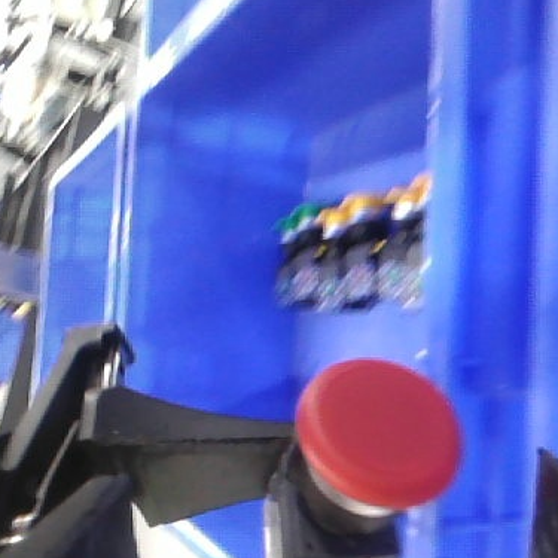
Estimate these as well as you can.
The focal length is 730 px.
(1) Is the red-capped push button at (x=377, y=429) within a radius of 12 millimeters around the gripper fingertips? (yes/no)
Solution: No
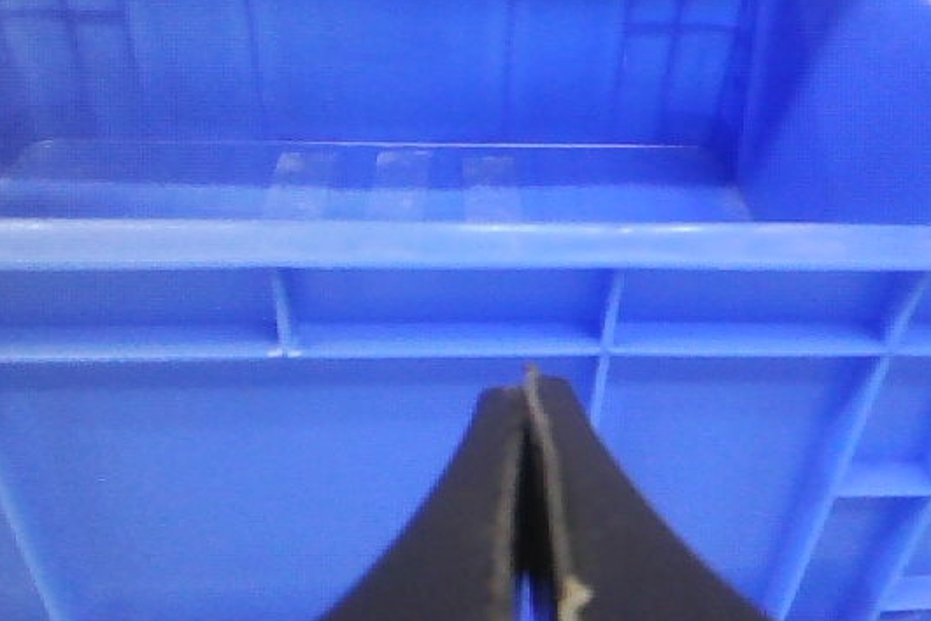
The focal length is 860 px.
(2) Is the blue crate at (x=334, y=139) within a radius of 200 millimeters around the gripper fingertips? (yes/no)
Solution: No
